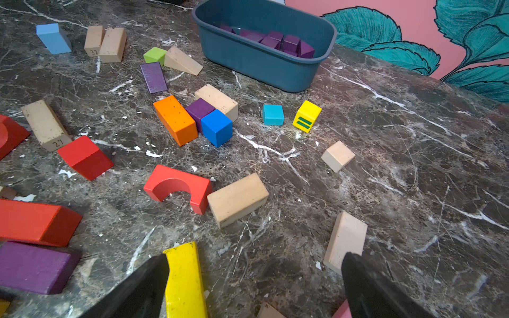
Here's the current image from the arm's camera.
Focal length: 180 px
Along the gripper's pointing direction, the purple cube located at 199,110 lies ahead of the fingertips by 7.3 inches.
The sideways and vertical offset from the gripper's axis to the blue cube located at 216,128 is 1.9 inches to the left and 0.9 inches up.
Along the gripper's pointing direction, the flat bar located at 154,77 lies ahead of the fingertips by 9.8 inches.
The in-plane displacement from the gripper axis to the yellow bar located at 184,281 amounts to 2.4 inches to the left and 2.7 inches down.
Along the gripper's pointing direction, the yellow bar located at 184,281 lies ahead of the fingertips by 1.4 inches.
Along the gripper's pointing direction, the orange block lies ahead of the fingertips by 6.5 inches.
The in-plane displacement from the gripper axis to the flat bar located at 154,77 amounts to 6.3 inches to the left and 3.0 inches up.
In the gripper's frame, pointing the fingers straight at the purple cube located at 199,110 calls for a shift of 2.9 inches to the left and 1.6 inches up.
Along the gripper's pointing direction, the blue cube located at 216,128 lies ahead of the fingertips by 6.3 inches.
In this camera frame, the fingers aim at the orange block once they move up.
